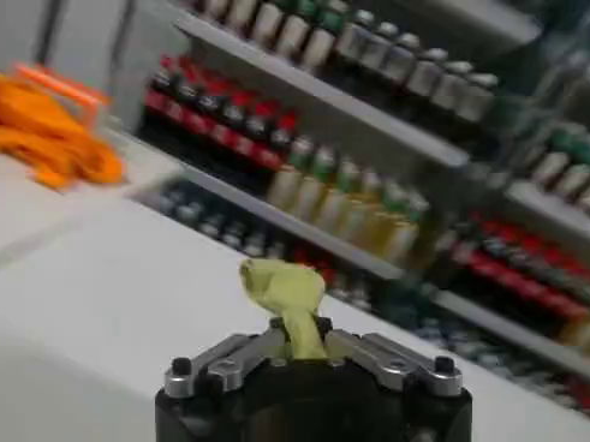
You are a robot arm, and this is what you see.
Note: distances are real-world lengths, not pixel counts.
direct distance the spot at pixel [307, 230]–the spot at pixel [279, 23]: 560 mm
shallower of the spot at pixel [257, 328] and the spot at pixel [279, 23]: The spot at pixel [257, 328]
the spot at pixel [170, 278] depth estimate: 471 mm
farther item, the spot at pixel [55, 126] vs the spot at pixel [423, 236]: The spot at pixel [423, 236]
